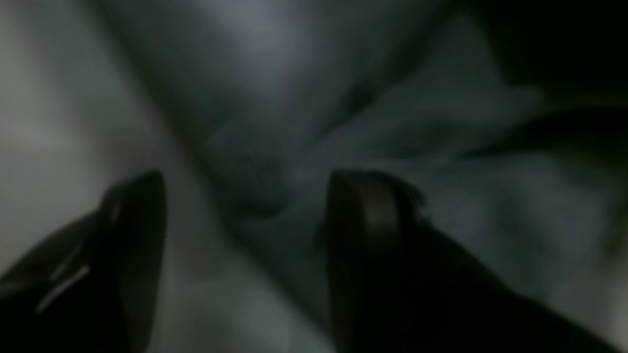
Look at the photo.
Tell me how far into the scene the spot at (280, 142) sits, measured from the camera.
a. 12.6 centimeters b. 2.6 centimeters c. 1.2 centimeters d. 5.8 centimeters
a
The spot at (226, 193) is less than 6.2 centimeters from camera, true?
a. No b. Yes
a
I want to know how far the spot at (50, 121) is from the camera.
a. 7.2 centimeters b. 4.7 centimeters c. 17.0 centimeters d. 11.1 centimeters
d
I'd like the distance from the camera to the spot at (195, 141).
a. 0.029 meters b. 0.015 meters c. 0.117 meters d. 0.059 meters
c
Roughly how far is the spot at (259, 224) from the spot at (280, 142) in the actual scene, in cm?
2.4 centimeters
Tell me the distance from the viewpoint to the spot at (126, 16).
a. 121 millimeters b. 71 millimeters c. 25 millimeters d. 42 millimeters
a
